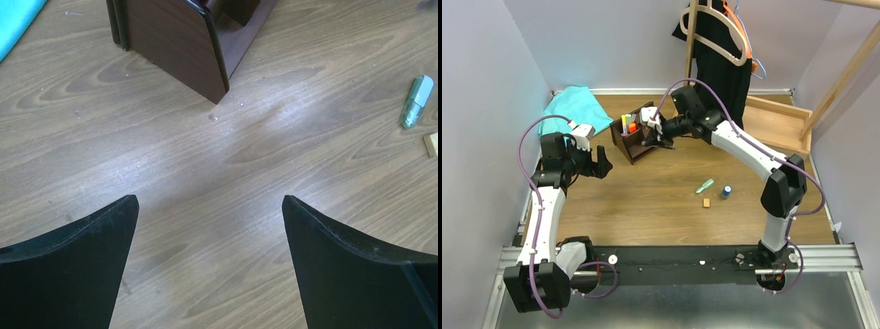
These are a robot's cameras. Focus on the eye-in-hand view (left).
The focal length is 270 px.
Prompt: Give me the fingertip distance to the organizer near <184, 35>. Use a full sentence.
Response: The distance from the fingertips to the organizer near <184, 35> is 15.5 centimeters.

